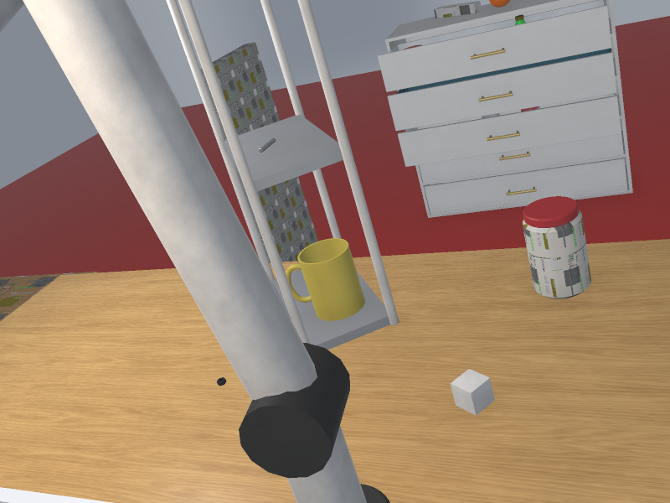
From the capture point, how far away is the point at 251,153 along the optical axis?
3.829 feet

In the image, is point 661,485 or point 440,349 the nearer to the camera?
point 661,485

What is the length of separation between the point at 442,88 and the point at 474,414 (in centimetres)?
178.9

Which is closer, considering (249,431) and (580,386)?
(249,431)

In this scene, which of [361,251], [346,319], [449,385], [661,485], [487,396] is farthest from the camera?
[361,251]

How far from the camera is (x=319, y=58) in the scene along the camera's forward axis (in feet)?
3.258

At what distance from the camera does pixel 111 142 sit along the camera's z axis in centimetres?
58.4

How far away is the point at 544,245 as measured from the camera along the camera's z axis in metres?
1.073

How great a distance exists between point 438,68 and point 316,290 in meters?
1.534

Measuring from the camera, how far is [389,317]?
46.16 inches

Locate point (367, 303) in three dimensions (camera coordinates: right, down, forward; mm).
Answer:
(55, 88, 1233)

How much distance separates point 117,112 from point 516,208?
8.102 ft

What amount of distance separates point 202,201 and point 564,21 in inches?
79.68

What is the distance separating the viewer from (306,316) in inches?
49.19

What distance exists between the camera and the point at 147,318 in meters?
1.453

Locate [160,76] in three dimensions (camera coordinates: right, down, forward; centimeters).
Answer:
(-14.2, -14.2, 58.5)

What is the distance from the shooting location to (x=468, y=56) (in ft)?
8.041
